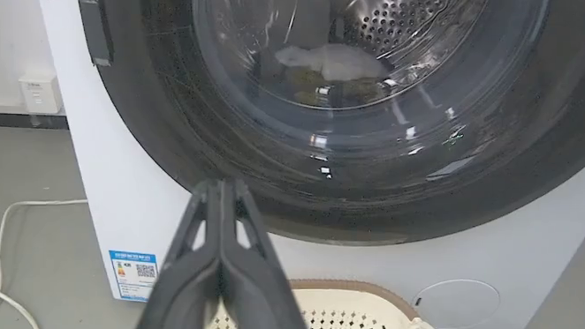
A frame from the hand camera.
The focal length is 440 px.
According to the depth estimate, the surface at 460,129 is 44.9 cm from the camera.
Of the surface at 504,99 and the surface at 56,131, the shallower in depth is the surface at 504,99.
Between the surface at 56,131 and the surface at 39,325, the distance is 64.8 cm.
